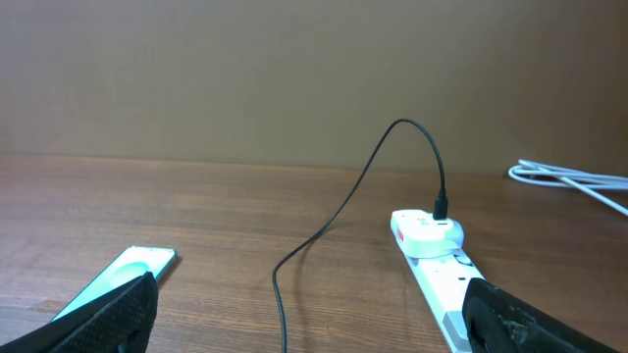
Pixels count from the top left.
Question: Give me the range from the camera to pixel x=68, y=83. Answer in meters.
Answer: Roughly 0.630 meters from the viewpoint.

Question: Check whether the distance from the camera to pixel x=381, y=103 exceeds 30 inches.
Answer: no

